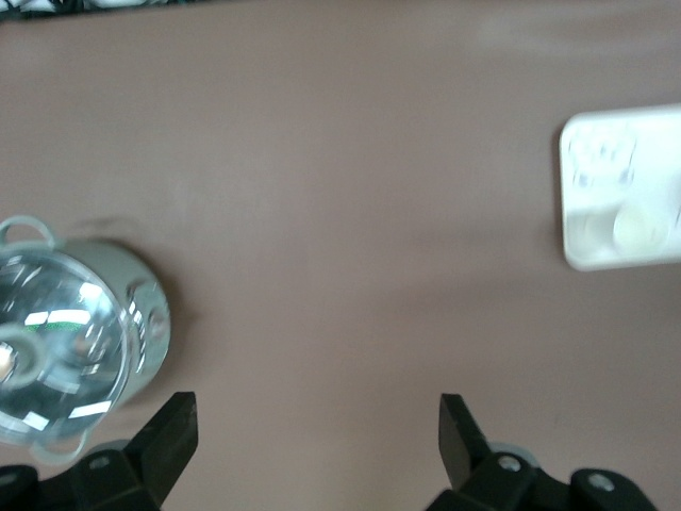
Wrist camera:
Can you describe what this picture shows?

A black two-fingered gripper is over a plain brownish-pink surface, with a pale pot with a clear lid on the left and a white tray-like object on the right.

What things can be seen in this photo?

A pot with a clear lid, a white tray-like object, two black gripper fingers and a bit of something dark at the top left edge.

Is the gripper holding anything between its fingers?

No, it's empty.

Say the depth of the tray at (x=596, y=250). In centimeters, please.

62.8 centimeters

